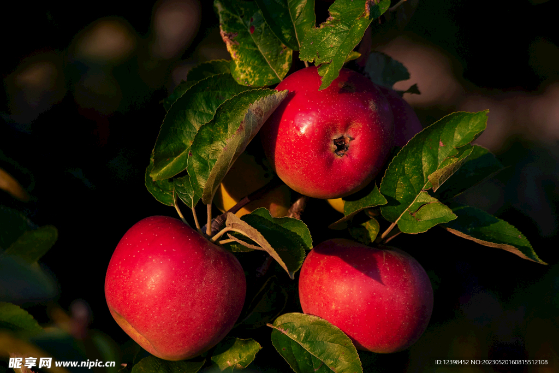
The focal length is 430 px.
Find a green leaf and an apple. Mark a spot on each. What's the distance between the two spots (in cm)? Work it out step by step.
Green leaf: at (426, 165), depth ≈ 22.1 cm
Apple: at (173, 288), depth ≈ 19.6 cm
Gap across the image ≈ 13.8 cm
Depth gap = 22.1 − 19.6 = 2.5 cm
Distance = √(gap across the image² + depth gap²) = √(13.8² + 2.5²) = 14.0 cm
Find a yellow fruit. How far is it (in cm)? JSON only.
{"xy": [249, 184], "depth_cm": 26.5}
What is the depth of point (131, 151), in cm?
27.6
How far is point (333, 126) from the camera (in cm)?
20.1
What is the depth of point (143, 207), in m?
0.280
